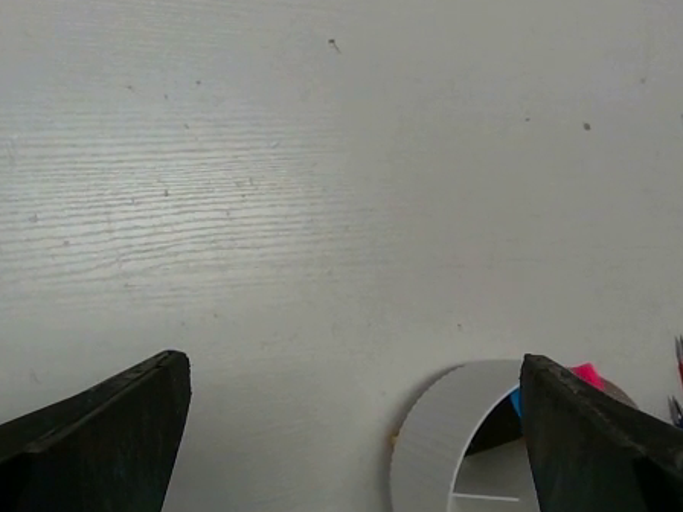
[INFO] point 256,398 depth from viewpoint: 35 cm
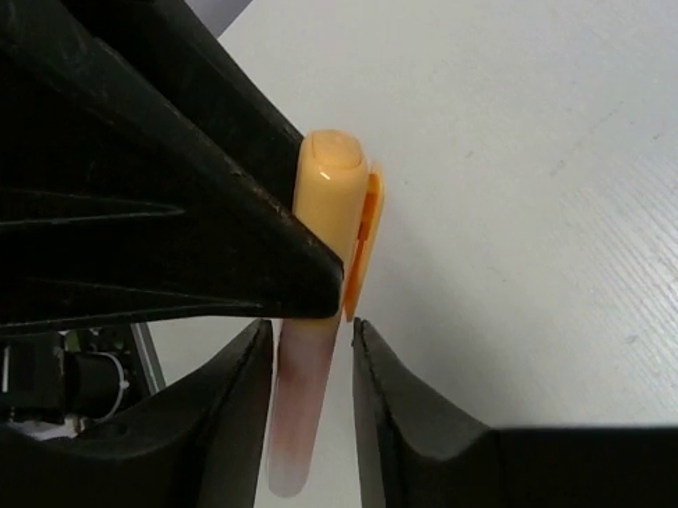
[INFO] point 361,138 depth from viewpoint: 46 cm
